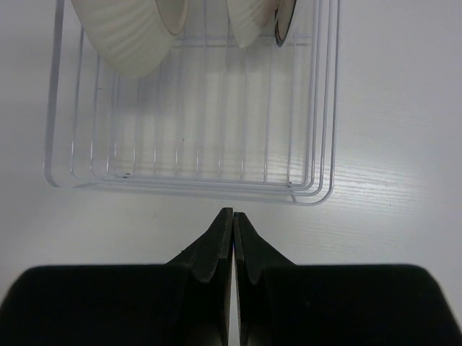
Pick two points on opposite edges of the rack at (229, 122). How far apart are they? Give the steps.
True span ≈ 42.5 cm
Edge pixels: (49, 95), (334, 103)
Apparent span = √((334 − 49)² + (103 − 95)²) = 285 px
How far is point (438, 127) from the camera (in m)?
0.35
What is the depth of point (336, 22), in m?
0.38
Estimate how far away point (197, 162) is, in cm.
39.6
